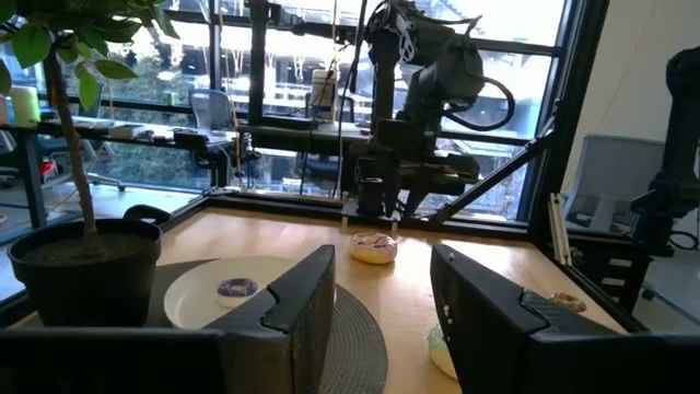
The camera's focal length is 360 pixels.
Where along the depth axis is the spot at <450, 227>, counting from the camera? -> I'd estimate 795 mm.
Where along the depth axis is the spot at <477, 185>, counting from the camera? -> I'd estimate 766 mm.
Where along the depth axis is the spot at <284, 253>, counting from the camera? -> I'd estimate 605 mm.
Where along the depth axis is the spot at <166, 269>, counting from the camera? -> I'd estimate 502 mm.
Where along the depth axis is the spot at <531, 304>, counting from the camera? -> I'd estimate 67 mm.
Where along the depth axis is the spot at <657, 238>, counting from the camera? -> I'd estimate 740 mm.
